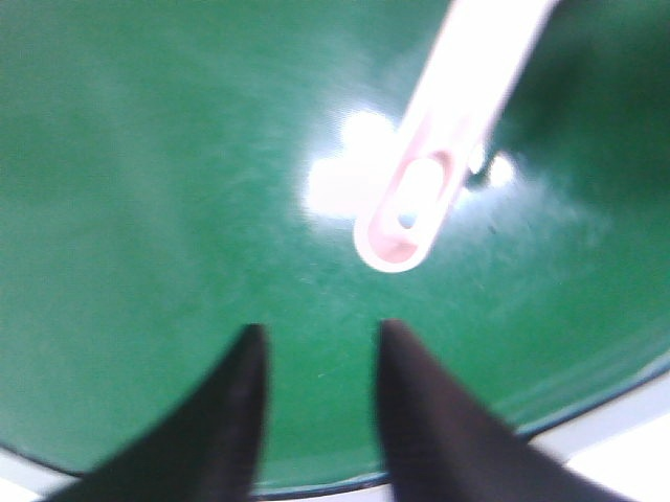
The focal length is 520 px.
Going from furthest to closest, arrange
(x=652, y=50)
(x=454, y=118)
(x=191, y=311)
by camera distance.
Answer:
(x=191, y=311) > (x=652, y=50) > (x=454, y=118)

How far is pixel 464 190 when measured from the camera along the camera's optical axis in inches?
10.99

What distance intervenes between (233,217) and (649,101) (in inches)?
9.72

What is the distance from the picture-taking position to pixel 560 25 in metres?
0.241

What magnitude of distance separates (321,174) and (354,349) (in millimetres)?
119

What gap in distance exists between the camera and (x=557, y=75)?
24.7 cm

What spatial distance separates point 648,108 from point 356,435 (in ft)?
0.878

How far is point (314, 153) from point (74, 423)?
1.306 ft

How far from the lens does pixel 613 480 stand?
0.250 metres

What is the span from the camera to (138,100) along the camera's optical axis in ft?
1.200

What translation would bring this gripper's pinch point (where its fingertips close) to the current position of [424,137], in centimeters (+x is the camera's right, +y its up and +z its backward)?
(4.0, 6.7, -8.7)

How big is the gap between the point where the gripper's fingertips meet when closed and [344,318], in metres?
0.220

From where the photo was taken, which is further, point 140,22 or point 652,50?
point 140,22

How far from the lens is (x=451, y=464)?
0.065m

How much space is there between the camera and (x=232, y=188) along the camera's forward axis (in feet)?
1.148

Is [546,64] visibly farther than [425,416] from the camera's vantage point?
Yes

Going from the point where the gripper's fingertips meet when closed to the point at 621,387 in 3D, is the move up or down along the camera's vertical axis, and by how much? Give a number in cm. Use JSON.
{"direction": "down", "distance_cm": 5.1}

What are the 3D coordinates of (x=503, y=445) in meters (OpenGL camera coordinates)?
(0.025, -0.030, -0.071)

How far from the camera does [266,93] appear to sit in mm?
319

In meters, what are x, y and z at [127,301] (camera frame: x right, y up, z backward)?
(-0.163, -0.060, -0.430)

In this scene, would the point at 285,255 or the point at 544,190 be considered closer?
the point at 544,190

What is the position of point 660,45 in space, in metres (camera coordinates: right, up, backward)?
(0.147, 0.081, -0.227)

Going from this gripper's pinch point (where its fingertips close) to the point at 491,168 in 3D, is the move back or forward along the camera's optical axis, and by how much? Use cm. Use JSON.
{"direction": "forward", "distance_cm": 15.1}

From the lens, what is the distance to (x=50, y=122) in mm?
412

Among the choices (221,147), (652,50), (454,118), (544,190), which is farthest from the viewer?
(221,147)

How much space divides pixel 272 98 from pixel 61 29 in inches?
7.21

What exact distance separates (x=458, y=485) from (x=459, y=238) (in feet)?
0.777
